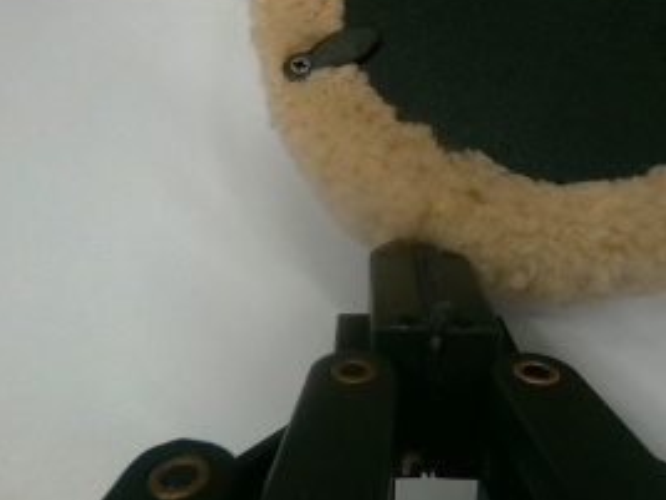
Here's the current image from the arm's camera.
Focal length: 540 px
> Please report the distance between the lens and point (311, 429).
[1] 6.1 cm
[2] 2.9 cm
[1] 6.1 cm
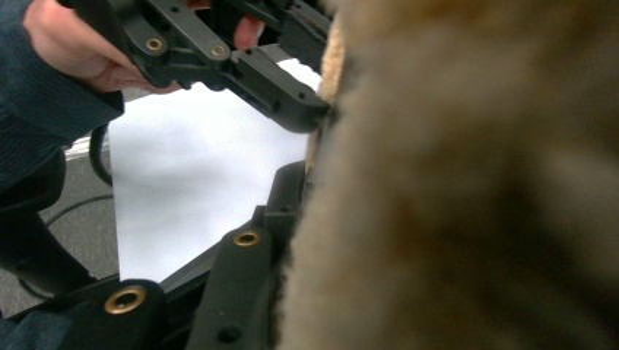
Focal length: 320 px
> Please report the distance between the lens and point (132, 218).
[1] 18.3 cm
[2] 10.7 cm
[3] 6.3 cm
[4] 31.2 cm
[4] 31.2 cm
